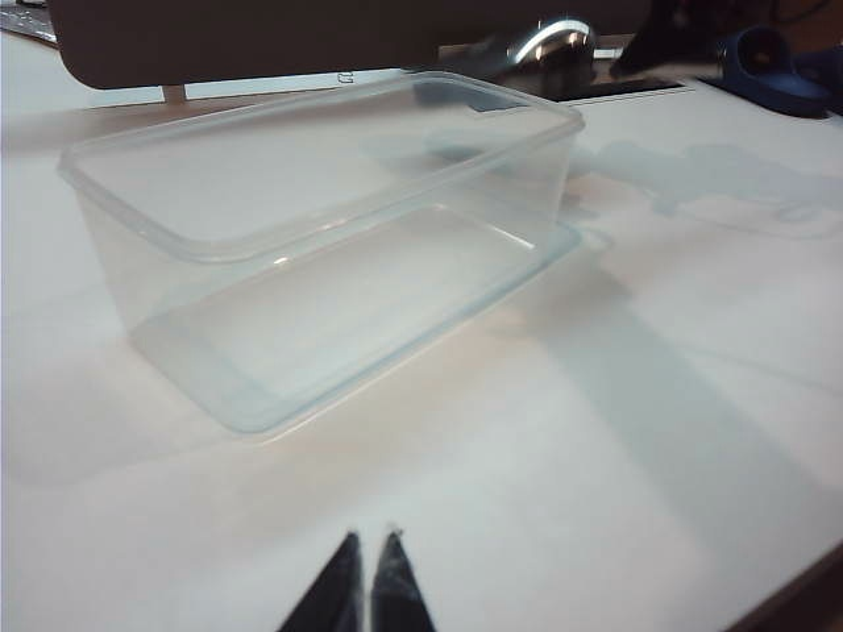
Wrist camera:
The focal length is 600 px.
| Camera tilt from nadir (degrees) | 54 |
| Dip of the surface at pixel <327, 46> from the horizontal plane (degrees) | 87 |
